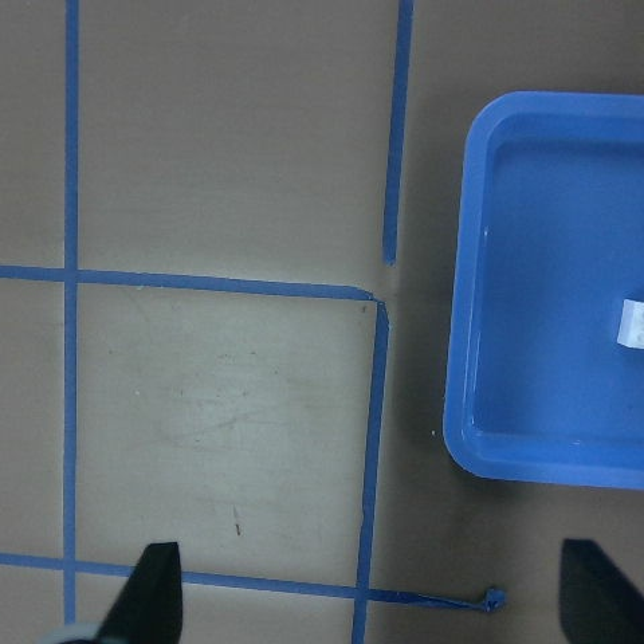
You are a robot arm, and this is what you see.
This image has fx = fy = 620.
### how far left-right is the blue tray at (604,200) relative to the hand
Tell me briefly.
Just about 18.3 centimeters right.

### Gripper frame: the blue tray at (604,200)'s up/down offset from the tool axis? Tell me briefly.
11.3 centimeters up relative to the gripper axis.

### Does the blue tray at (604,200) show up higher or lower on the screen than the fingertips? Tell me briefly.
The blue tray at (604,200) is higher in the 2D image.

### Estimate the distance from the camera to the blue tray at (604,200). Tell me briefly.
Close to 44.2 centimeters.

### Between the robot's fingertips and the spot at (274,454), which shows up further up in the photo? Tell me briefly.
In the photo, the spot at (274,454) appears further up.

